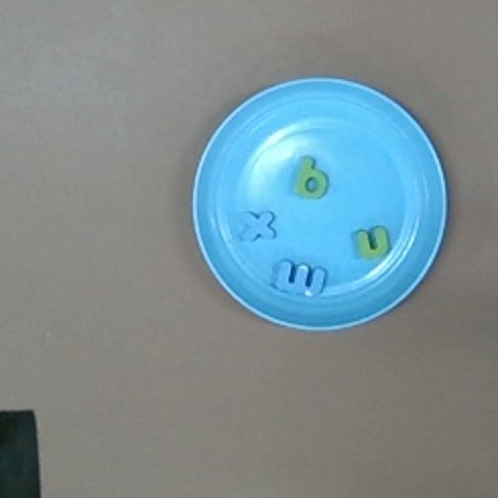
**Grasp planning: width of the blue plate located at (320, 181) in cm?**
19.9

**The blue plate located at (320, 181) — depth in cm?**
64.0

